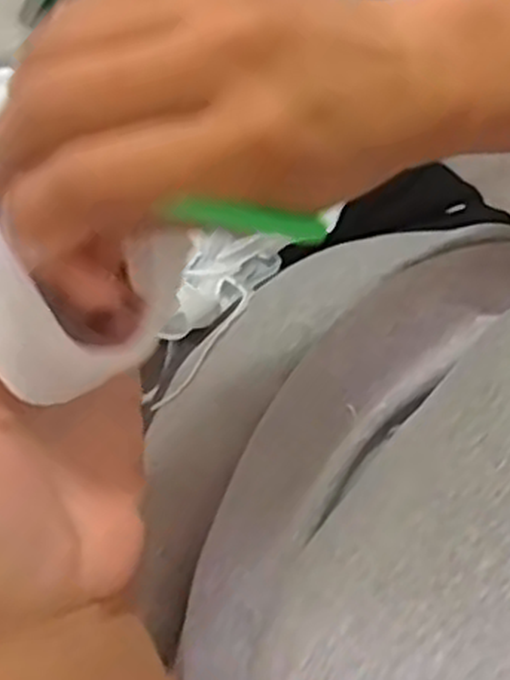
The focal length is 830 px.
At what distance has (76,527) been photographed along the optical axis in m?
0.242

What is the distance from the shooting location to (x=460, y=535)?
9.01 inches

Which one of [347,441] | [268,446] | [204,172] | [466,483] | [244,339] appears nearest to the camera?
[204,172]

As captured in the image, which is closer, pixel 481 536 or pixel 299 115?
pixel 299 115

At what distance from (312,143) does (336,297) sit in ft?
0.648

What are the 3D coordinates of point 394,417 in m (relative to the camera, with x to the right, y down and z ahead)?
(0.051, 0.028, 0.305)

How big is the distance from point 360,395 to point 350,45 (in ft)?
0.501

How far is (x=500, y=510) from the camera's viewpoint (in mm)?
226

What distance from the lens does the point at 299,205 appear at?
0.720 feet

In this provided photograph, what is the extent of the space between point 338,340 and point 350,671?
15.7cm

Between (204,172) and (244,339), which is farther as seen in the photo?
(244,339)

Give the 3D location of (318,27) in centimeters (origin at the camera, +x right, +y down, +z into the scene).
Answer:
(1.6, -8.0, 20.7)

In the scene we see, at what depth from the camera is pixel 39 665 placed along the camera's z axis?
238 mm

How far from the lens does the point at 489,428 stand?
245mm

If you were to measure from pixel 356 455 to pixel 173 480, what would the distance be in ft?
0.350

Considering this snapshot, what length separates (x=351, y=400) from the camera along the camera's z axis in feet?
1.080

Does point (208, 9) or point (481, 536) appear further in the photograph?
point (481, 536)

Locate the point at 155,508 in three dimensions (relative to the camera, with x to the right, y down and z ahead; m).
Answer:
(-0.044, 0.074, 0.379)

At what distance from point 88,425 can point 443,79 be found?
0.493 feet

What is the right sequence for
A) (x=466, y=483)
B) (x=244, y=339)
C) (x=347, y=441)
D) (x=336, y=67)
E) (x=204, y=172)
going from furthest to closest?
(x=244, y=339) > (x=347, y=441) > (x=466, y=483) > (x=336, y=67) > (x=204, y=172)

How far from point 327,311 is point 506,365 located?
137mm

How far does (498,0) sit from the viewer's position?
0.809ft

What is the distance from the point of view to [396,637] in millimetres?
221
